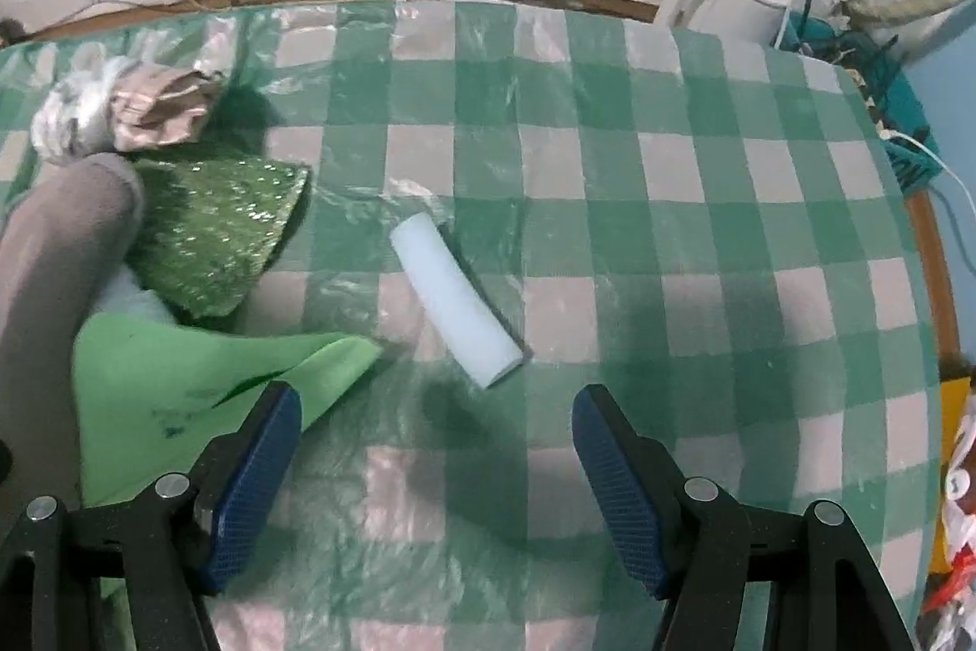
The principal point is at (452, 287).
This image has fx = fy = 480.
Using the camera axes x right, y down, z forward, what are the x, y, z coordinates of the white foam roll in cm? (1.8, 2.8, 17.1)
